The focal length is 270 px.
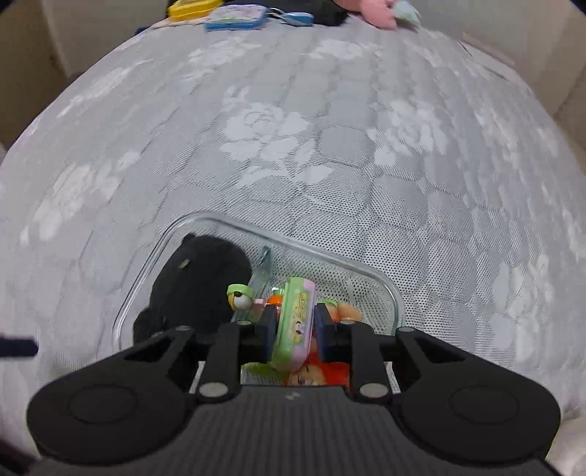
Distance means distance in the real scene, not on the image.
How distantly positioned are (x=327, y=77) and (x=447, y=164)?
24.7cm

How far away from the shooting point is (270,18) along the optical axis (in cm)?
53.7

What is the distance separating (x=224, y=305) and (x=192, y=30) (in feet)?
2.358

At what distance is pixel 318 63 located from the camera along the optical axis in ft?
1.390

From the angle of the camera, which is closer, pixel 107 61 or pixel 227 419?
pixel 227 419

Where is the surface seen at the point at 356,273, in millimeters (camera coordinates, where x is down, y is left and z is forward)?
(23, -59, 246)

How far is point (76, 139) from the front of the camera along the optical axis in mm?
310

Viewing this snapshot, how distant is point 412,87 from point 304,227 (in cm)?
39.1

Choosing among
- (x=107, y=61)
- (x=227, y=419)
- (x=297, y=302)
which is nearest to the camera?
(x=227, y=419)

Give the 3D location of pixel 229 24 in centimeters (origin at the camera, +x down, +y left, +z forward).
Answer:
(-54.4, 15.5, 48.2)

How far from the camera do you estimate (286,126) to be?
332 mm

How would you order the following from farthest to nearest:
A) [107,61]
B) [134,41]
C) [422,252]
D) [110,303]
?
[134,41] > [107,61] > [422,252] > [110,303]

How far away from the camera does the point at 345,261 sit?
0.251 meters

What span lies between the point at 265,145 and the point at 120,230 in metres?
0.194

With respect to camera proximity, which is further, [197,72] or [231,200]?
[197,72]

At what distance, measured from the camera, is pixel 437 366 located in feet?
0.204

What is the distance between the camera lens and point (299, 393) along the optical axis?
58 mm

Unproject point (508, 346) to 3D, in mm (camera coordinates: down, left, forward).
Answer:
(108, -238, 216)

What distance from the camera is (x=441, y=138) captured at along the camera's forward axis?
0.351 metres

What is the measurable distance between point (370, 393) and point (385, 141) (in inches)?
13.61

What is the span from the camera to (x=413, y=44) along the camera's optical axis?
0.555 meters

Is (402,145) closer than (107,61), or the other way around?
(402,145)

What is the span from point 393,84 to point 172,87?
0.393 m
